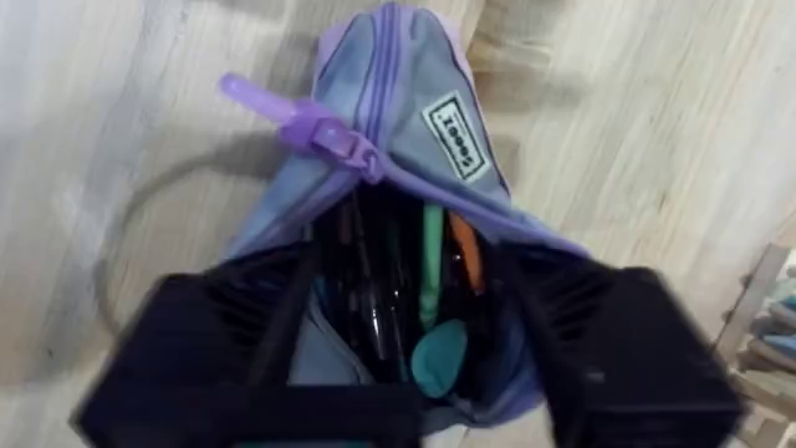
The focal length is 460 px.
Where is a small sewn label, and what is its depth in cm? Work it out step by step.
Pixel: (449, 123)
Opposite edges: (437, 99), (477, 178)
Span in the image = sqrt((477 - 437)^2 + (178 - 99)^2) = 89 px
Physical span: about 3.9 cm
Depth = focal length * physical span / span in the image = 460 * 3.9 / 89 = 20.2 cm
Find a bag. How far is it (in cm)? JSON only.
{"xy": [388, 130], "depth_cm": 16.8}
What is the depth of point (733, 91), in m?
0.268
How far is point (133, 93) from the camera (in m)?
0.230
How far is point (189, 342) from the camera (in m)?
0.095
